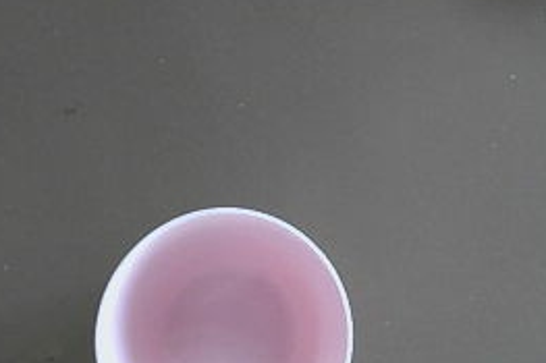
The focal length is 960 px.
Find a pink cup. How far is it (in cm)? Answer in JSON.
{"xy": [225, 320], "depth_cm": 36.6}
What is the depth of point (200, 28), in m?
0.386
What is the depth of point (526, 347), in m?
0.370
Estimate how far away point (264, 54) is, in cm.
38.5
